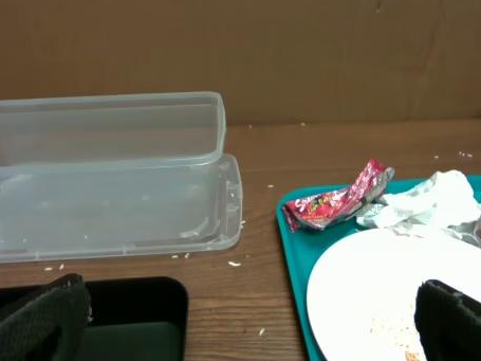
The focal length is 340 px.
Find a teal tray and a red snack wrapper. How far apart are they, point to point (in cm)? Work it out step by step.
Teal tray: pixel (306, 242), depth ≈ 34.9 cm
Red snack wrapper: pixel (314, 212), depth ≈ 36.5 cm
Difference in the image plane ≈ 3.1 cm
Depth difference = 36.5 - 34.9 = 1.6 cm
Distance = sqrt(difference in the image plane^2 + depth difference^2) = sqrt(3.1^2 + 1.6^2) = 3.5 cm
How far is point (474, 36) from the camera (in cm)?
56.1
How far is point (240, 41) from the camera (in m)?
0.545
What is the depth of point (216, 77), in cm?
57.4
